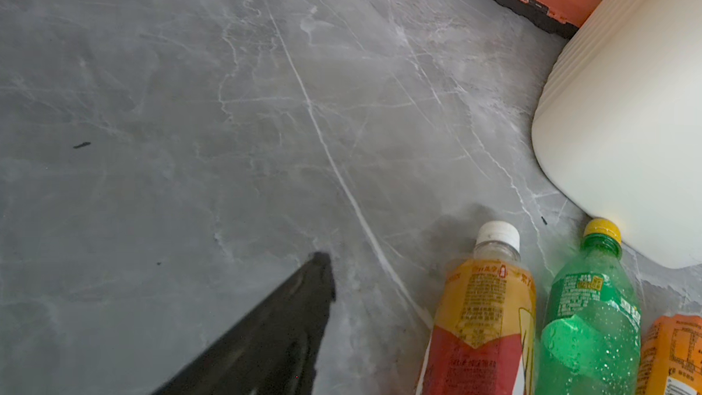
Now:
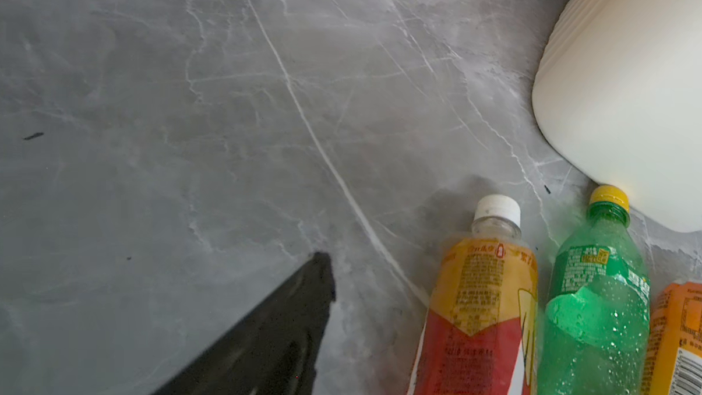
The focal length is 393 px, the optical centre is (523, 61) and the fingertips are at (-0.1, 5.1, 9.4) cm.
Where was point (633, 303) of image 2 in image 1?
[625, 328]
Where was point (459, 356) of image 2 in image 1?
[464, 366]
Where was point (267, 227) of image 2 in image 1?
[285, 241]
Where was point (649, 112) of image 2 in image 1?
[638, 149]
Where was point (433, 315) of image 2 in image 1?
[438, 331]
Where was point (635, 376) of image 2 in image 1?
out of view
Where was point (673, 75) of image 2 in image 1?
[662, 114]
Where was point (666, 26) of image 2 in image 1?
[656, 69]
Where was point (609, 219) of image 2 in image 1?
[602, 250]
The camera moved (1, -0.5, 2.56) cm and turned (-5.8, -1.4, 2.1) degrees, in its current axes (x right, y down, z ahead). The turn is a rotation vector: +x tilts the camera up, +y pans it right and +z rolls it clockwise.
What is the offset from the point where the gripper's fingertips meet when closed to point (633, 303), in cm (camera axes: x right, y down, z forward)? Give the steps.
Same point in image 1: (625, 328)
Lens distortion: small
Corrected for the turn = (625, 328) rotated by (5.8, 1.4, -2.1) degrees = (637, 271)
Shift in y = 271 - 303 = -32 px
Pixels from centre = 271 - 61 = 210 px
Depth = (focal length · move down - pixels from centre · move ahead) / shift = (393 · (-0.5) - 210 · 2.56) / (-32) = (-196.5 - 537.6) / (-32) = -734.1 / (-32) = 22.9 cm
Right of the camera ≈ 6.4 cm
Down from the camera ≈ 13.2 cm
Offset = (right, down, depth) - fingertips = (6.4, 13.2, 22.9) - (-0.1, 5.1, 9.4) = (6.5, 8.1, 13.5) cm
Between the fingers? no
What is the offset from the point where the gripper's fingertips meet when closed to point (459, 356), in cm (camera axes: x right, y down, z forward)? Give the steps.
Same point in image 1: (464, 366)
Lens distortion: small
Corrected for the turn = (464, 366) rotated by (5.8, 1.4, -2.1) degrees = (487, 308)
Shift in y = 308 - 356 = -48 px
Pixels from centre = 308 - 61 = 247 px
Depth = (focal length · move down - pixels from centre · move ahead) / shift = (393 · (-0.5) - 247 · 2.56) / (-48) = (-196.5 - 632.32) / (-48) = -828.82 / (-48) = 17.3 cm
Right of the camera ≈ -2.8 cm
Down from the camera ≈ 12.2 cm
Offset = (right, down, depth) - fingertips = (-2.8, 12.2, 17.3) - (-0.1, 5.1, 9.4) = (-2.7, 7.1, 7.9) cm
Between the fingers? no
